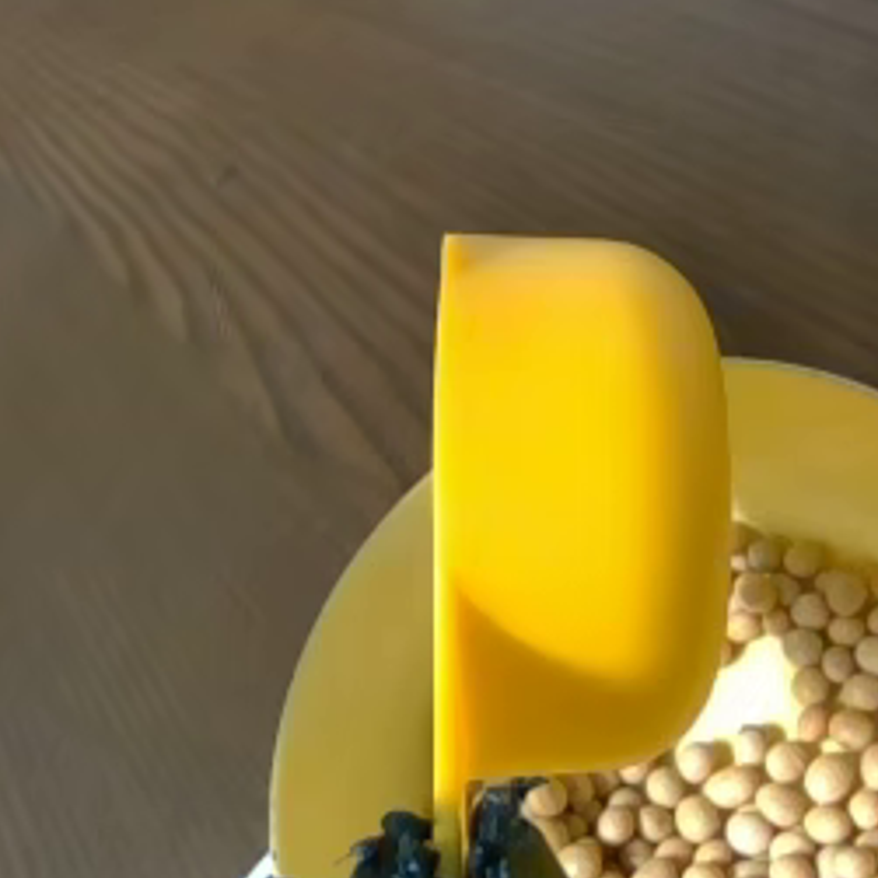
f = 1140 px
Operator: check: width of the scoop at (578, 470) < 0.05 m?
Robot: Yep.
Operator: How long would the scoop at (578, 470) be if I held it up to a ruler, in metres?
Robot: 0.056
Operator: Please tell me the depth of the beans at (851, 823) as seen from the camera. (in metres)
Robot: 0.172
